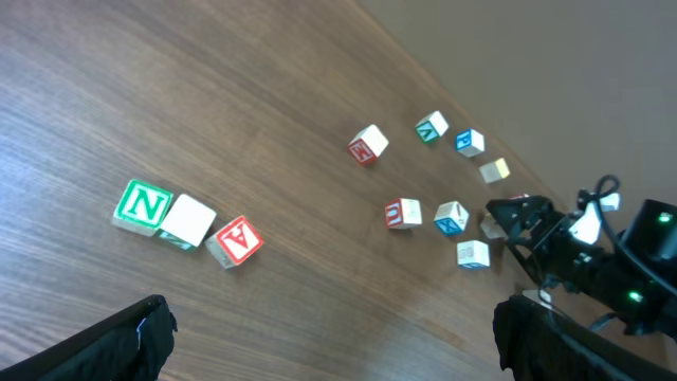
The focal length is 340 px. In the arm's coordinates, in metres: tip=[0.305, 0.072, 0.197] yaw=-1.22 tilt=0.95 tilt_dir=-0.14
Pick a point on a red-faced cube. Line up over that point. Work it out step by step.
Red-faced cube: pixel (236, 241)
Spot straight below the gripper: (182, 312)
Error right in the image ~ 0.027 m
Error up in the image ~ 0.054 m
Image right, in the arm's axes = (cos(yaw), sin(yaw)) = (cos(-1.22), sin(-1.22)) = (0.344, -0.939)
Image up, in the arm's axes = (-sin(yaw), cos(yaw)) = (0.939, 0.344)
Move = error right * image right + error up * image up = 0.027 * (0.344, -0.939) + 0.054 * (0.939, 0.344) = (0.060, -0.007) m
Target = tip + move = (0.305, 0.072) + (0.060, -0.007) = (0.365, 0.065) m
Distance to move = sqrt(0.060**2 + (-0.007)**2) = 0.060 m
Lined up already (within 0.02 m)? 0.060 >= 0.02, so no
